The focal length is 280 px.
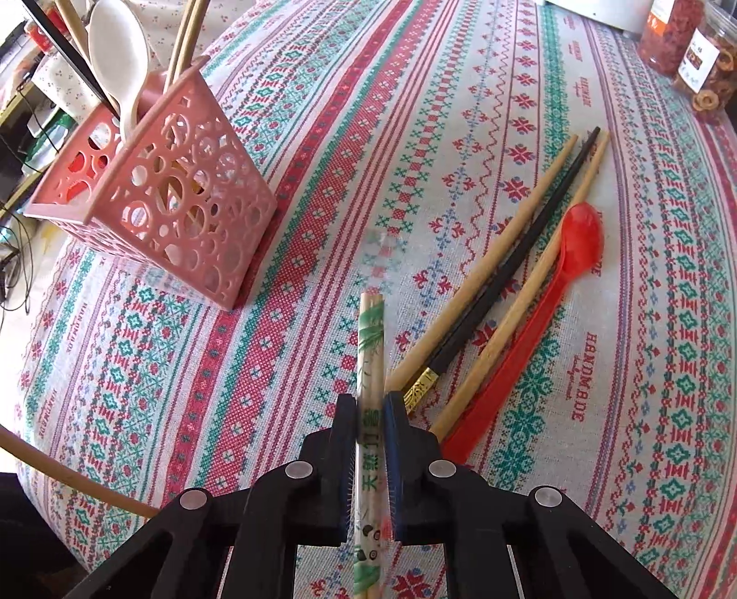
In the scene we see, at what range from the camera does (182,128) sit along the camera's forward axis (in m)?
0.099

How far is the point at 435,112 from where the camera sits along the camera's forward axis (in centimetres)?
19.1

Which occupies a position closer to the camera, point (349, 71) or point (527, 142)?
point (527, 142)

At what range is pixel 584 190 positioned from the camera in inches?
6.18

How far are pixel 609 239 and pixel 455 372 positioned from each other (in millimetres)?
113

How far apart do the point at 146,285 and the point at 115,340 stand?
0.139 feet

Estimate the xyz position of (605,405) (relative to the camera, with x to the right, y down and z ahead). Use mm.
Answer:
(107, 43, 124)

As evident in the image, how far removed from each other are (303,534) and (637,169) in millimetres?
256

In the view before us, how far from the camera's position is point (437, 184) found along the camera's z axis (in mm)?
173

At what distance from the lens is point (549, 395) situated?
13.1cm

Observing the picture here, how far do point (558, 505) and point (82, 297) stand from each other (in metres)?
0.301

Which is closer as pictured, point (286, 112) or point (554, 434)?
point (554, 434)

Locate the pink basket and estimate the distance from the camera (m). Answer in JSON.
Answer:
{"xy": [184, 194], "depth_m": 0.113}

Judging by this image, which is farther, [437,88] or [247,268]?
[437,88]

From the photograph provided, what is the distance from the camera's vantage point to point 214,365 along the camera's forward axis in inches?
6.29

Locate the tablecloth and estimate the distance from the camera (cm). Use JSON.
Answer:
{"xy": [323, 194], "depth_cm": 18.1}

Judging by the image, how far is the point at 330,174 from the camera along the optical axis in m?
0.185

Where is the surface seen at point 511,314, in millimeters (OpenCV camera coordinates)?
(62, 2, 140)

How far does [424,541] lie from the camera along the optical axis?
0.219 feet

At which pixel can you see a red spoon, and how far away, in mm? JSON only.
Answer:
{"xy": [553, 286], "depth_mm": 143}
